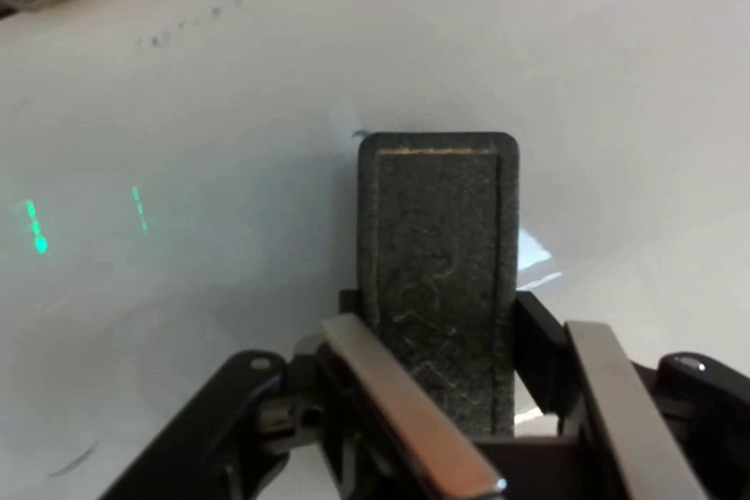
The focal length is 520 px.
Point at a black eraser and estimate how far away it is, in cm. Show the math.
Location: (437, 218)
Edge pixels: (357, 282), (515, 285)
Span in pixels = √((515 − 357)² + (285 − 282)²) = 158 px
Real span ≈ 4.8 cm
Distance from the camera = focal length × real span ÷ span in pixels = 520 × 4.8 ÷ 158 = 15.8 cm
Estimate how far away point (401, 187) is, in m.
0.156
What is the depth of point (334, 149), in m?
0.206
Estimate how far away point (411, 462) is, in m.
0.078
